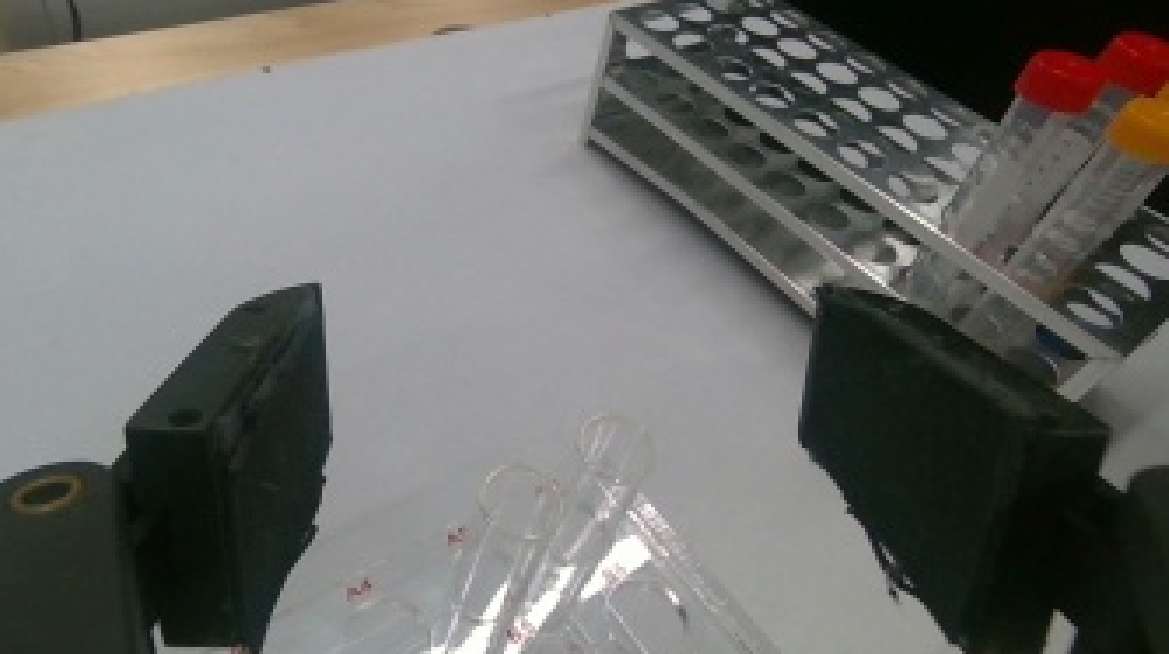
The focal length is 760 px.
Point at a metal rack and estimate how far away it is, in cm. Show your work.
Position in the image: (796, 141)
Opposite edges: (605, 49), (1136, 348)
Apparent size = √((1136 − 605)² + (348 − 49)²) = 609 px
Real size ≈ 24.2 cm
Depth = focal length × real size ÷ apparent size = 760 × 24.2 ÷ 609 = 30.2 cm
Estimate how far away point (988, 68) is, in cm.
97.3
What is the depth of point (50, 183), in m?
0.33
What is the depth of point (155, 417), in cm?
6.9
